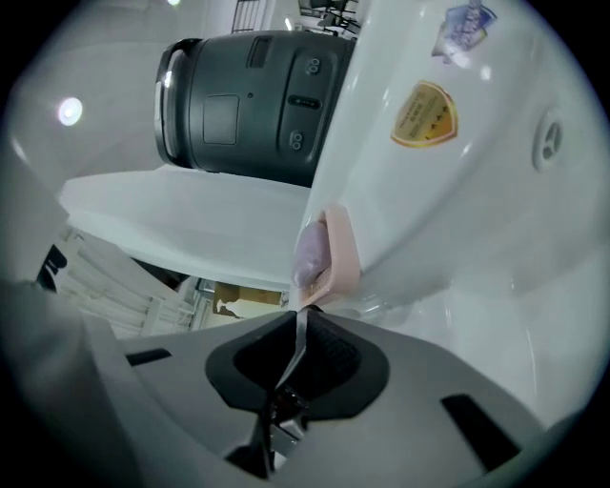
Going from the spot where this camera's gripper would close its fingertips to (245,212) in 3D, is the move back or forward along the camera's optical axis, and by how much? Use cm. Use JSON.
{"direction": "forward", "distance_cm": 21.7}

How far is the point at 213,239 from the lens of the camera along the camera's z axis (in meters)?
0.29

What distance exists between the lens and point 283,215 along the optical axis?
345 mm

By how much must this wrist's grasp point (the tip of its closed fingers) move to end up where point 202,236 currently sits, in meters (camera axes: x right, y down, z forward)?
(-0.224, -0.067, 0.177)

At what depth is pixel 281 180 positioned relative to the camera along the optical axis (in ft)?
1.56

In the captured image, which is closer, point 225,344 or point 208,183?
point 225,344

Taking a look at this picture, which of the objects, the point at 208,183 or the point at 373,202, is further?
the point at 208,183

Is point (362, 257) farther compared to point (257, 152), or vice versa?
point (257, 152)

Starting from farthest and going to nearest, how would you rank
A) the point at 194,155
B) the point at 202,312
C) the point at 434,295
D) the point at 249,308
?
1. the point at 202,312
2. the point at 249,308
3. the point at 194,155
4. the point at 434,295

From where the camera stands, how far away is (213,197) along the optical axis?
0.33 m

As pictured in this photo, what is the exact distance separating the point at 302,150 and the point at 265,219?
0.26m

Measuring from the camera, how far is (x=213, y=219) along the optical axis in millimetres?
289

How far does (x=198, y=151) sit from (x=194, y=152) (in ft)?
0.06

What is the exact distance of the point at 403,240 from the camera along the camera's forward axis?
0.07 meters

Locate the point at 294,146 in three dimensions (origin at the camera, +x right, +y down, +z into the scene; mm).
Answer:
(-32, -298, 394)

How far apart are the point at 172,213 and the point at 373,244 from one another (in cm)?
40.9

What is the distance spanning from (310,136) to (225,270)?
1.562ft

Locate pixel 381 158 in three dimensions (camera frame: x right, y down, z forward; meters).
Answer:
(0.051, -0.057, 0.082)

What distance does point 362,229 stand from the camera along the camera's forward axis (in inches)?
4.61

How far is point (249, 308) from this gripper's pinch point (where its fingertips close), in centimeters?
53.2

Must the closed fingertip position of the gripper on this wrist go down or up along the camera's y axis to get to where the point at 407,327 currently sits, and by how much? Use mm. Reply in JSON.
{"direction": "down", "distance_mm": 21}

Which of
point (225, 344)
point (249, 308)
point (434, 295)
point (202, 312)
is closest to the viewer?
point (225, 344)

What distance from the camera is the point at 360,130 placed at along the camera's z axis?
0.09 m

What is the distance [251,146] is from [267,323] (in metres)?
0.49

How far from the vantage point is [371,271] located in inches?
4.36

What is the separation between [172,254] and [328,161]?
498mm

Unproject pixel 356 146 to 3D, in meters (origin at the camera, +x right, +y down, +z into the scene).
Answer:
(0.043, -0.080, 0.102)
